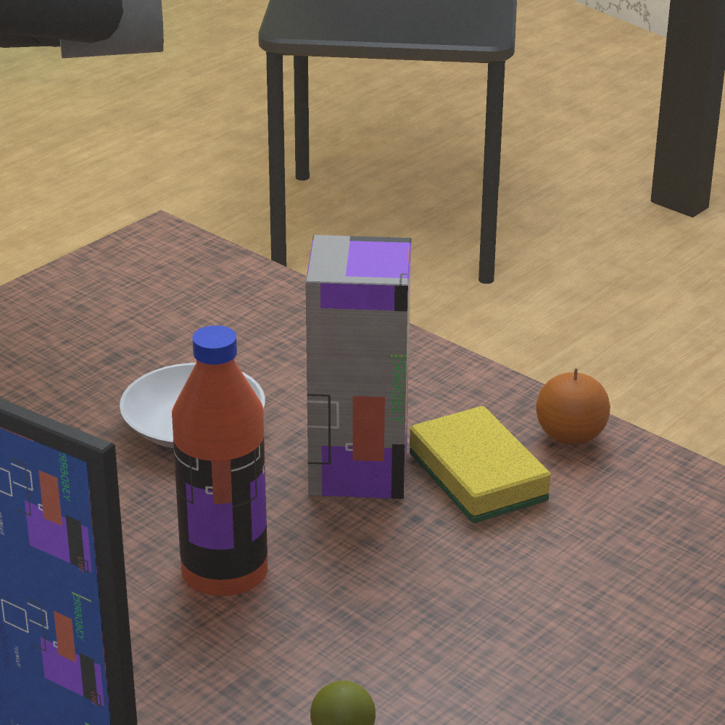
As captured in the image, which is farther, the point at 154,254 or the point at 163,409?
the point at 154,254

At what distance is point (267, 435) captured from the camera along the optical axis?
1.527m

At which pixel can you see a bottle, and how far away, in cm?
[220, 471], 129.5 cm

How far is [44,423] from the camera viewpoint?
0.787 metres

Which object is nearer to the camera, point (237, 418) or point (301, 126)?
point (237, 418)

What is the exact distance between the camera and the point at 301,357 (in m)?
1.628

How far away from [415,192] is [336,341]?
234.6cm

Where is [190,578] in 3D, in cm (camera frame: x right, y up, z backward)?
(-12.5, -15.7, -135.8)

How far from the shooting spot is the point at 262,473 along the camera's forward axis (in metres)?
1.324

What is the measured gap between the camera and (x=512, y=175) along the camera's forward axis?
3764 millimetres

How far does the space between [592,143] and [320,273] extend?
8.553ft

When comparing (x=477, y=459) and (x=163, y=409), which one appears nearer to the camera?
(x=477, y=459)

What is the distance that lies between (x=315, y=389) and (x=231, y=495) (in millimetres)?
133

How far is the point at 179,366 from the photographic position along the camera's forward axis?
1.568 meters

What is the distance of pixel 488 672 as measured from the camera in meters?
1.286

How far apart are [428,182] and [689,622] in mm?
2469

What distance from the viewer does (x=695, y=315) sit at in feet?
10.846

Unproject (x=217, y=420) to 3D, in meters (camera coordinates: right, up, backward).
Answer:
(-0.099, -0.040, -1.278)
